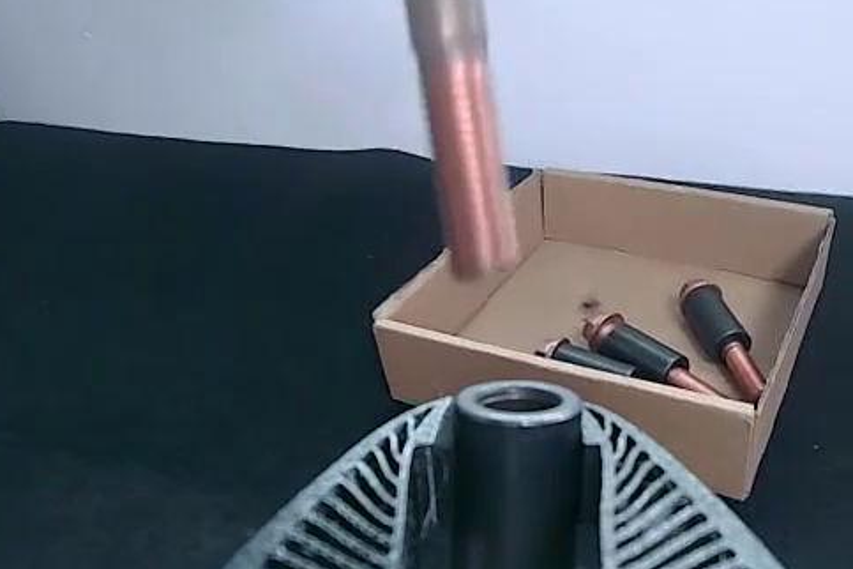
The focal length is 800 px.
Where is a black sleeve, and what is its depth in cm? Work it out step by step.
Position in the image: (514, 538)
Endpoints: (454, 515), (578, 515)
Apparent size = 578 - 454 = 124 px
True size ~ 1.9 cm
Distance = focal length * true size / apparent size = 800 * 1.9 / 124 = 12.3 cm
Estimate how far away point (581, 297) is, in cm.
40.3
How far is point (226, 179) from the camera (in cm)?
58.0
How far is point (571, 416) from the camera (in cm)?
12.0
